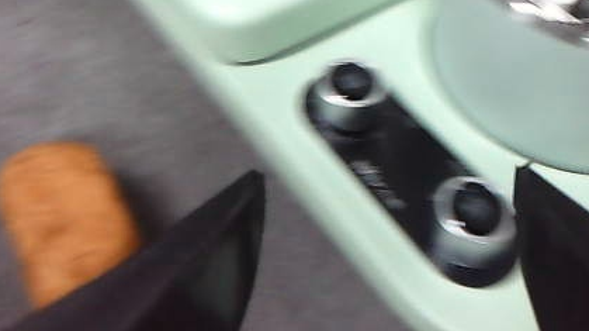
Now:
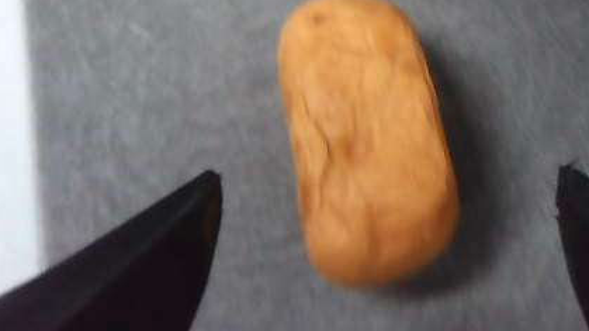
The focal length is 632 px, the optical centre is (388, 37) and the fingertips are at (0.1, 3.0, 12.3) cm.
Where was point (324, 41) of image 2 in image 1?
[27, 171]
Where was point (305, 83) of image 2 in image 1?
[17, 198]
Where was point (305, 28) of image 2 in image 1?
[12, 168]
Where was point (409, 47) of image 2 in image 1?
[93, 161]
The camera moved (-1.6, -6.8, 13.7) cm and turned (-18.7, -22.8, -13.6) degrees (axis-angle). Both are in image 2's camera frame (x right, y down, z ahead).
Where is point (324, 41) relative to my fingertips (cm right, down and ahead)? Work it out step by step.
In image 1: (27, 171)
Lens distortion: small
With the camera's turn undone = (27, 171) rotated by (18.7, 22.8, 13.6) degrees = (315, -92)
Shift in y = -92 - 41 = -133 px
Pixels from centre = -92 - 37 = -129 px
Depth = (focal length * move down - pixels from centre * move ahead) / shift = (632 * (-6.8) - (-129) * 13.7) / (-133) = (-4297.6 - (-1767.3)) / (-133) = -2530.3 / (-133) = 19.0 cm
Right of the camera = (x - centre x) * depth / focal length = (324 - 388) * 19.0 / 632 = -1.9 cm
Down from the camera = (y - centre y) * depth / focal length = (41 - 37) * 19.0 / 632 = 0.1 cm
Offset = (right, down, depth) - fingertips = (-1.9, 0.1, 19.0) - (0.1, 3.0, 12.3) = (-2.0, -2.9, 6.7) cm
Between the fingers? no
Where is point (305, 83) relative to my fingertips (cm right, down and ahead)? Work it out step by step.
In image 1: (17, 198)
Lens distortion: small
With the camera's turn undone = (17, 198) rotated by (18.7, 22.8, 13.6) degrees = (305, -71)
Shift in y = -71 - 83 = -154 px
Pixels from centre = -71 - 37 = -108 px
Depth = (focal length * move down - pixels from centre * move ahead) / shift = (632 * (-6.8) - (-108) * 13.7) / (-154) = (-4297.6 - (-1479.6)) / (-154) = -2818 / (-154) = 18.3 cm
Right of the camera = (x - centre x) * depth / focal length = (305 - 388) * 18.3 / 632 = -2.4 cm
Down from the camera = (y - centre y) * depth / focal length = (83 - 37) * 18.3 / 632 = 1.3 cm
Offset = (right, down, depth) - fingertips = (-2.4, 1.3, 18.3) - (0.1, 3.0, 12.3) = (-2.5, -1.7, 6.0) cm
Between the fingers? no
